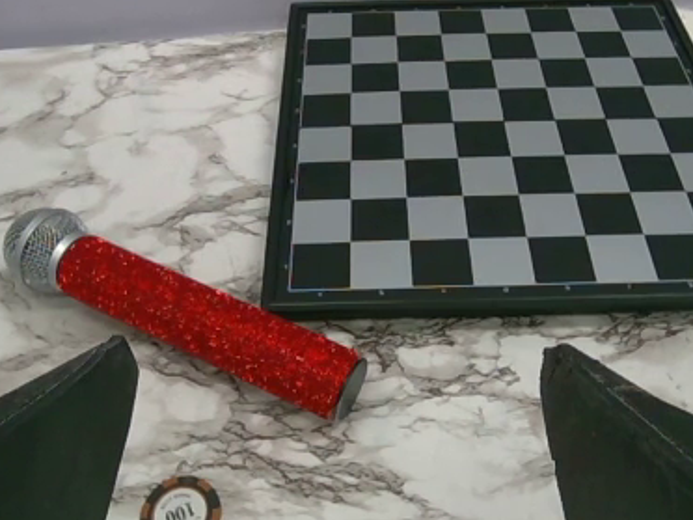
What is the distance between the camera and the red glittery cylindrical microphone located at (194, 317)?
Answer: 0.396 metres
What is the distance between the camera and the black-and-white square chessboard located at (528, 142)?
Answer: 0.493 metres
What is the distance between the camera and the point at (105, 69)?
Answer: 0.605 metres
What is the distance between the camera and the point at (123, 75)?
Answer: 0.598 metres
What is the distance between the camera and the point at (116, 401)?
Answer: 0.140 metres
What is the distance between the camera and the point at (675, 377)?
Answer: 0.398 metres
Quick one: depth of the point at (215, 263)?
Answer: 0.466 metres
